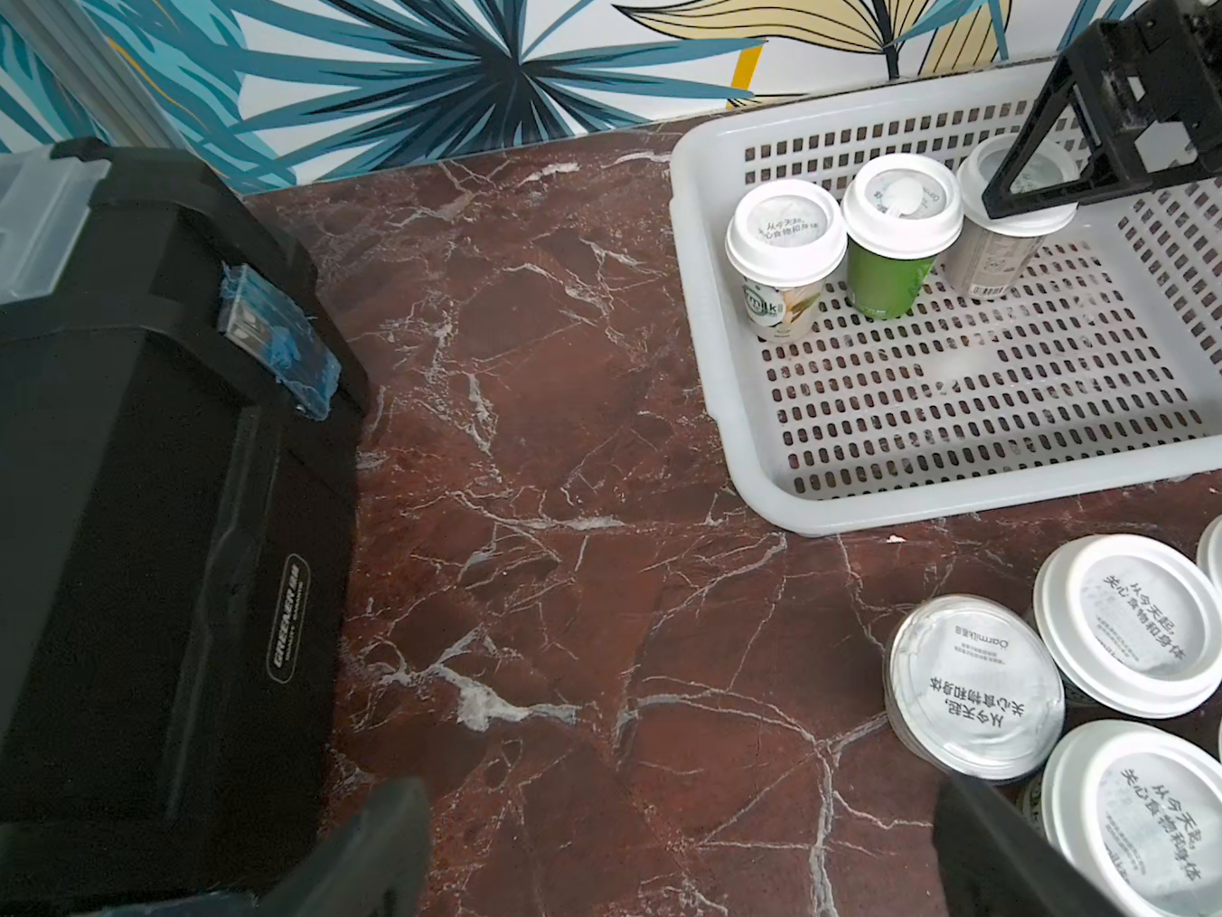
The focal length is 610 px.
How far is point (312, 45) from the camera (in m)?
0.49
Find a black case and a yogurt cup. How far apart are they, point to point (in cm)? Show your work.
Black case: pixel (86, 498), depth ~ 21.1 cm
Yogurt cup: pixel (784, 239), depth ~ 36.4 cm
Offset in the image plane ~ 30.2 cm
Depth offset = 36.4 - 21.1 = 15.3 cm
Total distance = sqrt(offset in the image plane**2 + depth offset**2) = sqrt(30.2**2 + 15.3**2) = 33.9 cm
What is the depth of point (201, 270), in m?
0.28
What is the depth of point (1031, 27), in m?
0.58
